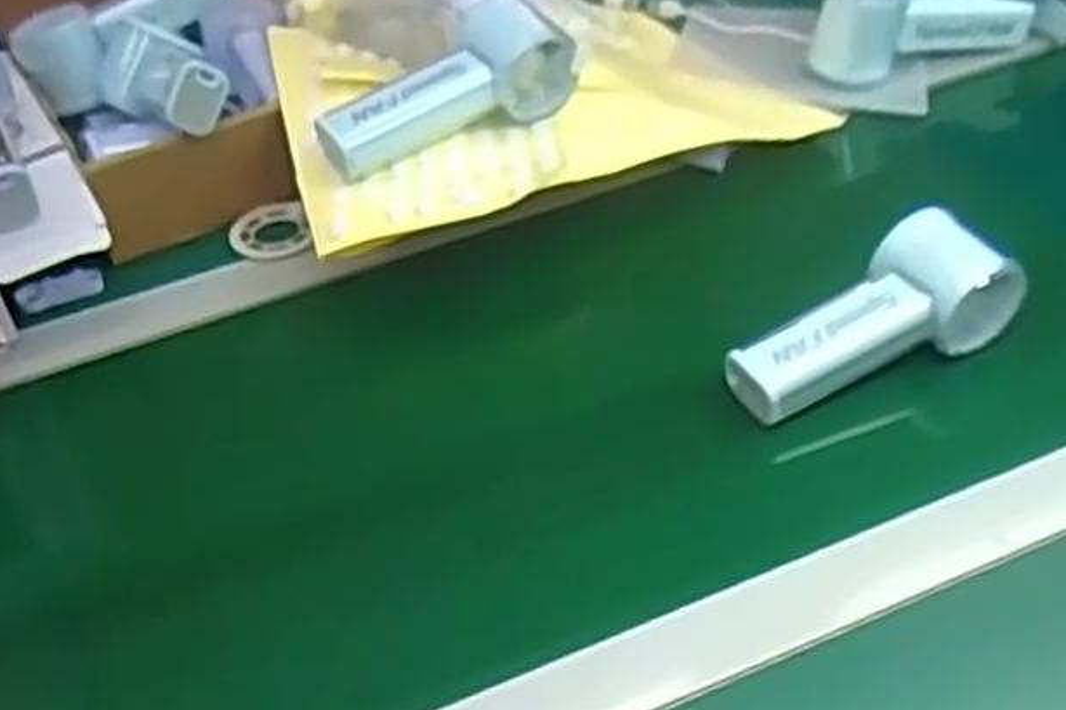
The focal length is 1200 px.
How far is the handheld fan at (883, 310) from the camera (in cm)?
60.0
